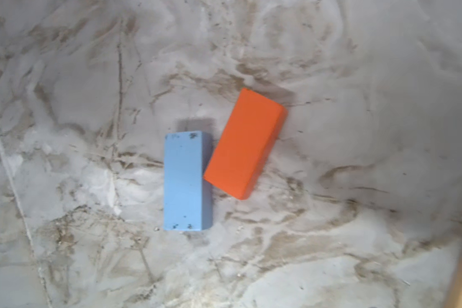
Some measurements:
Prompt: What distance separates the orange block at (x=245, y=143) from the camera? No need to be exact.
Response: It's 7 inches away.

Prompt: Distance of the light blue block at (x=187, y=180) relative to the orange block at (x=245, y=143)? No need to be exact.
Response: About 2 inches, straight-line.

